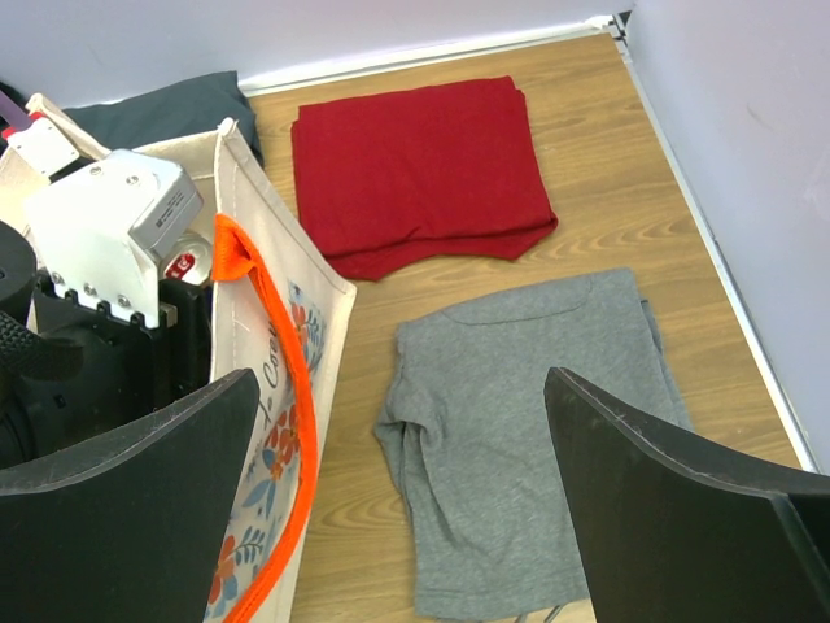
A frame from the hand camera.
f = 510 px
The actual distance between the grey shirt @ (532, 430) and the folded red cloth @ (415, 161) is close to 0.318 m.
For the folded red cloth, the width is 0.270 m.
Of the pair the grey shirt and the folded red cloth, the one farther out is the folded red cloth.
